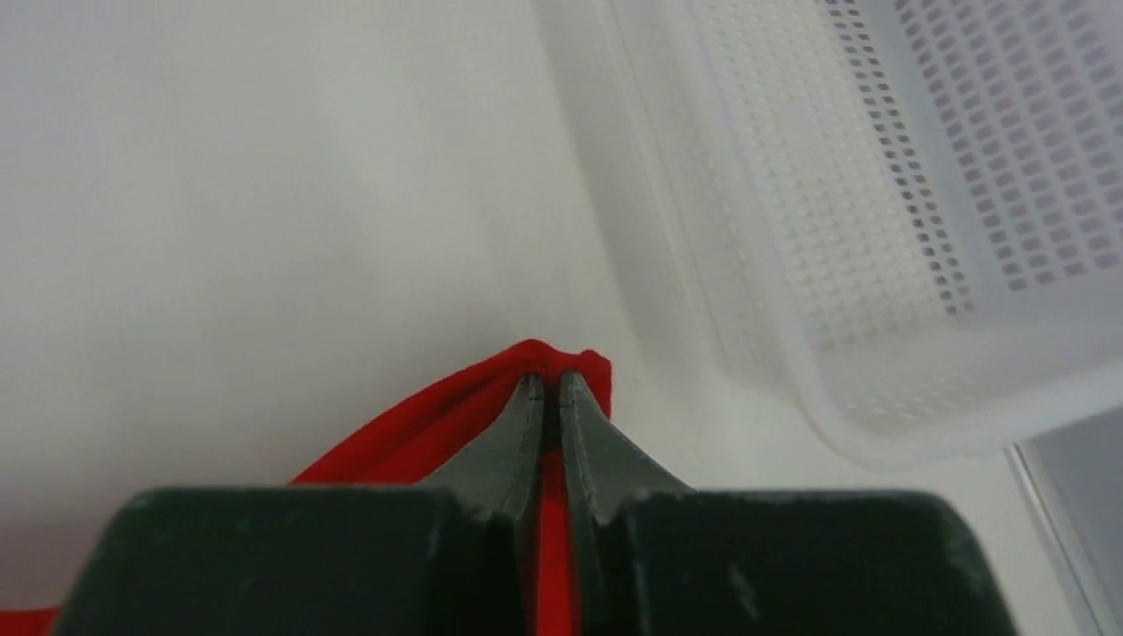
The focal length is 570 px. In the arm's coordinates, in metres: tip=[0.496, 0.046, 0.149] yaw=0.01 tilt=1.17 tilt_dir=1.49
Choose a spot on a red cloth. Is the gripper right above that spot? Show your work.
Red cloth: pixel (481, 384)
Spot straight below the gripper: (499, 431)
Offset right in the image ≈ -0.018 m
Offset up in the image ≈ 0.001 m
Image right, in the arm's axes = (cos(yaw), sin(yaw)) = (cos(0.01), sin(0.01)) = (1.000, 0.010)
Image up, in the arm's axes = (-sin(yaw), cos(yaw)) = (-0.010, 1.000)
Move = offset right · image right + offset up · image up = -0.018 · (1.000, 0.010) + 0.001 · (-0.010, 1.000) = (-0.018, 0.001) m
New position = tip + move = (0.496, 0.046) + (-0.018, 0.001) = (0.478, 0.047) m
Distance to move = √((-0.018)² + 0.001²) = 0.018 m
Lined up (within 0.02 m)? 0.018 < 0.02, so yes
